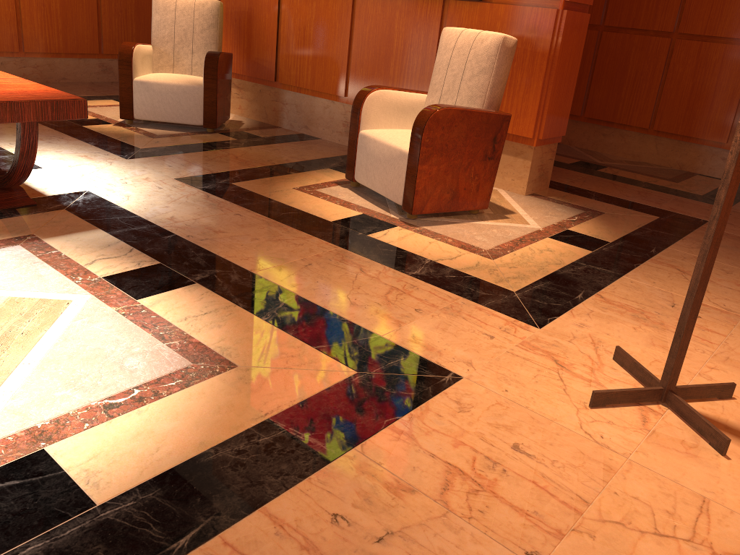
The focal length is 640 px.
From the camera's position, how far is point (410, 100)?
3.78 meters

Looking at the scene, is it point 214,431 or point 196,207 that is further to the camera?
point 196,207

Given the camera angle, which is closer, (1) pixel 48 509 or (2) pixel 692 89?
(1) pixel 48 509

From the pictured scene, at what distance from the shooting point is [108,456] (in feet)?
4.77

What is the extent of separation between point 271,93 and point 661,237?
11.0 feet

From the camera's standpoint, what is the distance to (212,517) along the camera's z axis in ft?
4.32

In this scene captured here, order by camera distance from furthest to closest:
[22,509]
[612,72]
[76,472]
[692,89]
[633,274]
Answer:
[612,72]
[692,89]
[633,274]
[76,472]
[22,509]

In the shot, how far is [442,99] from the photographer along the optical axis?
365cm

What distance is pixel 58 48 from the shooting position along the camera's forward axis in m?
6.43

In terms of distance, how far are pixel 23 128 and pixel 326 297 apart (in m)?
1.50

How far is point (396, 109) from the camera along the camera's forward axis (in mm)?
3751

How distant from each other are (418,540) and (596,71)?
534 centimetres

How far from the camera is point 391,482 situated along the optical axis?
147cm

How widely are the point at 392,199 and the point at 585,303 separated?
1259 mm

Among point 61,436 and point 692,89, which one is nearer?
point 61,436

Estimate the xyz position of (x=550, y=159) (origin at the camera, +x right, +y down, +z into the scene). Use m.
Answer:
(1.19, -0.61, 4.23)

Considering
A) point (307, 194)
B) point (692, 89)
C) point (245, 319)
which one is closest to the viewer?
point (245, 319)

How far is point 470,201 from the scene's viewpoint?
3.48 metres

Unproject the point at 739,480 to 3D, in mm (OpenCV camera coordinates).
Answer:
(926, 572, 1604)

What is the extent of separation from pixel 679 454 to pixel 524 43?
2.82 meters

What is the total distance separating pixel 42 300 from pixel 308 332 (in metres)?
0.89

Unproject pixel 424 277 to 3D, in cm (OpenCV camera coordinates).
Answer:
(23, 10, 265)

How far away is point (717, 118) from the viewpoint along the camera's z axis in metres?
5.21
